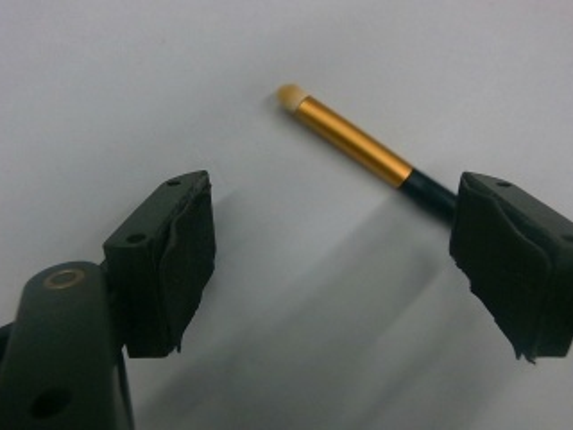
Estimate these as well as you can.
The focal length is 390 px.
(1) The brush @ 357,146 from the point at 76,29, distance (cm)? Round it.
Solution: About 9 centimetres apart.
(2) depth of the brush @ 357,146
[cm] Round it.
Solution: Its depth is about 11 centimetres.
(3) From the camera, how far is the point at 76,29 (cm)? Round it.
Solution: 11 centimetres from the camera.
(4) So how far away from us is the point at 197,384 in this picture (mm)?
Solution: I'd estimate 97 millimetres.
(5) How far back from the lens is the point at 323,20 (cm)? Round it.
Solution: 12 centimetres.
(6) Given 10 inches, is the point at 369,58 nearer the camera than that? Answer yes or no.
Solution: yes
